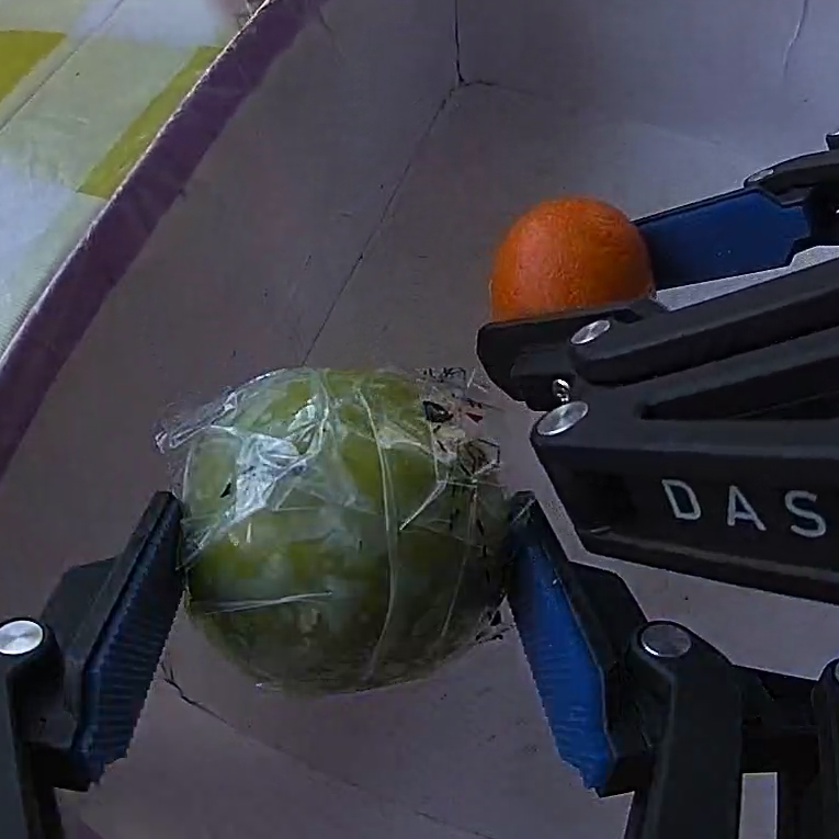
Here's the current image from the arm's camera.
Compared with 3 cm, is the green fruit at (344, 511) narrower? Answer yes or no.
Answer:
No
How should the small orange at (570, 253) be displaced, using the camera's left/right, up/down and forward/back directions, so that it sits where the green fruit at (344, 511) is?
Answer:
4.7 cm left, 4.3 cm down, 4.2 cm back
